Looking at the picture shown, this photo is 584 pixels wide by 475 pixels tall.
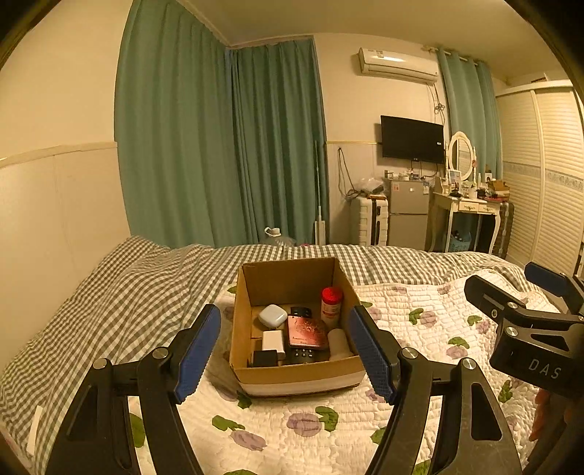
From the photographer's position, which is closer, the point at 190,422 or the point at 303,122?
the point at 190,422

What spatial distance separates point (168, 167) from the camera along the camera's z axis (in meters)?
1.19

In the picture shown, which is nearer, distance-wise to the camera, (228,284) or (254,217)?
(228,284)

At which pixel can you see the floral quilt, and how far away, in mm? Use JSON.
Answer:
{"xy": [420, 329], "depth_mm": 384}

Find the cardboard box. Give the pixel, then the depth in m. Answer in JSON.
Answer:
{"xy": [296, 376], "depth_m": 0.257}

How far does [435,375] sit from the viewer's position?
0.06 meters

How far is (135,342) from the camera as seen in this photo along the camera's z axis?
0.33 m

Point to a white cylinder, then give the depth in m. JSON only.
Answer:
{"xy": [339, 342], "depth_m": 0.342}

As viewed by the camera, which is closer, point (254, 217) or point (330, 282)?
point (330, 282)

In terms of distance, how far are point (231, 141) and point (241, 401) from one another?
7.751 ft

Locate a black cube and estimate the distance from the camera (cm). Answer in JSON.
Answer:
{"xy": [264, 357], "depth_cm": 33.3}

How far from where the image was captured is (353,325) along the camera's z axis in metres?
0.10

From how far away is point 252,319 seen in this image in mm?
447

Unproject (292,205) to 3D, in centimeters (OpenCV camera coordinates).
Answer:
(10.6, -47.9, 237.6)

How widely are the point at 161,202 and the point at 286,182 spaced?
56.63 inches

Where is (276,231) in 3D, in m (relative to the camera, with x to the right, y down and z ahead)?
(-0.052, -0.151, 1.793)

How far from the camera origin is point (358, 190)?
6.903ft

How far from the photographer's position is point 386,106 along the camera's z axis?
1.79m

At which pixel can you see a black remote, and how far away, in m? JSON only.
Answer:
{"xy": [302, 354], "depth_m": 0.345}

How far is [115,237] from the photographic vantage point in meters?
0.75

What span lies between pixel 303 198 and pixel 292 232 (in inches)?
15.35

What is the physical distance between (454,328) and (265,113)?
245.4cm
